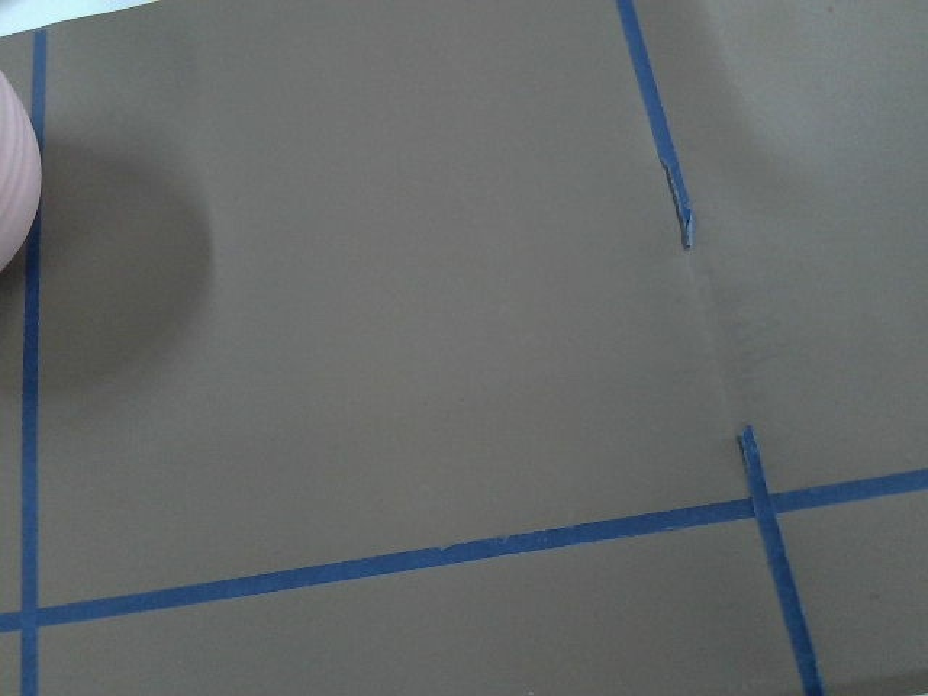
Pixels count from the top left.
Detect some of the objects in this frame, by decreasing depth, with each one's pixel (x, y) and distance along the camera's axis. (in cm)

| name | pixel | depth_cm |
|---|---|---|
| blue tape | [32, 264] | 42.9 |
| pink ball | [19, 151] | 37.4 |
| blue tape | [9, 622] | 37.3 |
| blue tape | [656, 522] | 35.1 |
| blue tape | [764, 511] | 34.7 |
| blue tape | [873, 487] | 34.4 |

